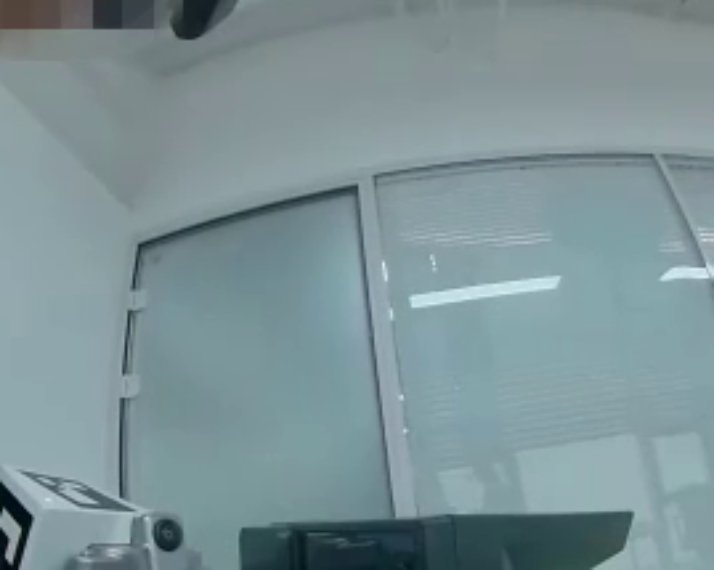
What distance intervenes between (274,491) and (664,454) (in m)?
1.122

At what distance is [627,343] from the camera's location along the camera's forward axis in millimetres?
1028

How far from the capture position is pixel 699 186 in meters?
1.268

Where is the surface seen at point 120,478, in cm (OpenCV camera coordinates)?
(-80.3, 57.7, 114.5)

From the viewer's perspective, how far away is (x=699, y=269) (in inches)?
43.14

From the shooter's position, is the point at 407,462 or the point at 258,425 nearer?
the point at 407,462

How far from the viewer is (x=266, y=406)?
116.0 cm

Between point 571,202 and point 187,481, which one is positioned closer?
point 187,481

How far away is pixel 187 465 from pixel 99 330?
1.905 feet

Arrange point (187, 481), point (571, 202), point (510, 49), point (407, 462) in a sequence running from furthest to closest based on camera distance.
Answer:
1. point (510, 49)
2. point (571, 202)
3. point (187, 481)
4. point (407, 462)

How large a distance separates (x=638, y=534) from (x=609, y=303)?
2.273 ft

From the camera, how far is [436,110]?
5.380 ft

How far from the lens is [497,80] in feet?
5.538

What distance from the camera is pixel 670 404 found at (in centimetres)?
90.6

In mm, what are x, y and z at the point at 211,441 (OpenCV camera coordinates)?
(-460, 452, 1147)

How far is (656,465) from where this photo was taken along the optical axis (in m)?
0.831

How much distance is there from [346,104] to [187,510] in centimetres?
164.9

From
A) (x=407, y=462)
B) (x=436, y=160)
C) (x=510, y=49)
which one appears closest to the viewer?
(x=407, y=462)

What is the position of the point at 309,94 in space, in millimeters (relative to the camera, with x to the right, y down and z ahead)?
(-222, -861, 1861)

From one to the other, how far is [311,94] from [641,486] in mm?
1970

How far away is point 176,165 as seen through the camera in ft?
5.949

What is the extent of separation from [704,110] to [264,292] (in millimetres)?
2018

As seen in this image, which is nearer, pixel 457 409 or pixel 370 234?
pixel 457 409
